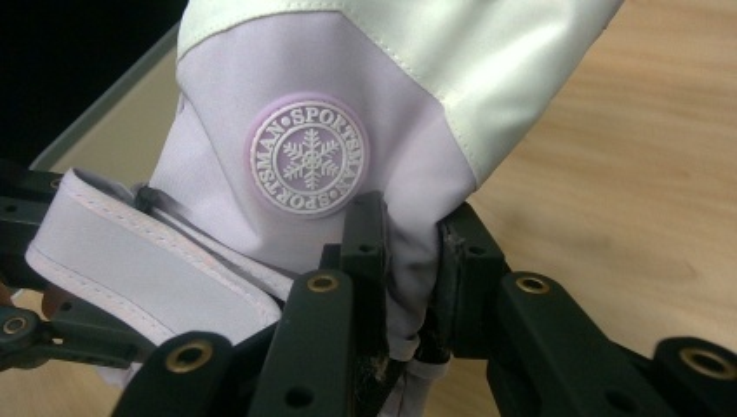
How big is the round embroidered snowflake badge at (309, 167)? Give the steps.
Real size ~ 2.8 cm
Edge pixels: (309, 96), (309, 214)
Size in pixels = 214 - 96 = 118 px
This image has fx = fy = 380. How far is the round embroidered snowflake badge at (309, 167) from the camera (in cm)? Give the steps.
Distance = focal length * real size / size in pixels = 380 * 2.8 / 118 = 9.0 cm
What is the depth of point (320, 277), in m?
0.071
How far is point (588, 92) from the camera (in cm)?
28.6
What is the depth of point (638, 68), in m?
0.283
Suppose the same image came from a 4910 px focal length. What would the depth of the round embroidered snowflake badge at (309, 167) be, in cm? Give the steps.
Distance = focal length * real size / size in pixels = 4910 * 2.8 / 118 = 116.5 cm
